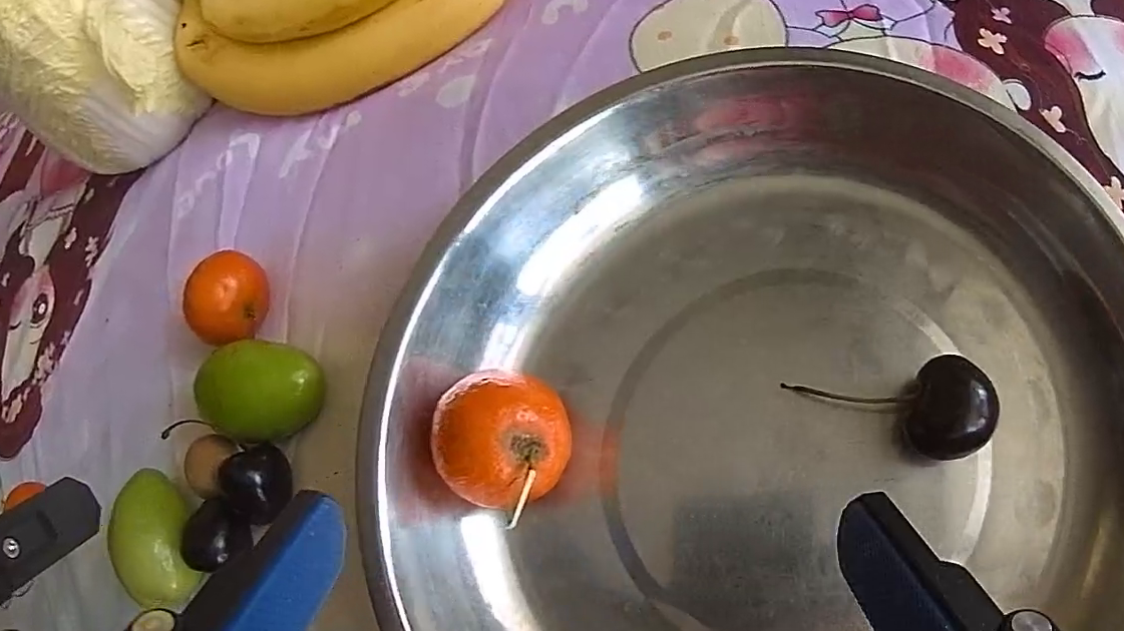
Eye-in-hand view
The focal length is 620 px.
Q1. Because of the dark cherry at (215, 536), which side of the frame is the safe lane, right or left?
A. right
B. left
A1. A.

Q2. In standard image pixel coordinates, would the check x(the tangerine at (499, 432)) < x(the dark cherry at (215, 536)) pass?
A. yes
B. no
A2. B.

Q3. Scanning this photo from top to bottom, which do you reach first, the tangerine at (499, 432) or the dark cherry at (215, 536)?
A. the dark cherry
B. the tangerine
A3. B.

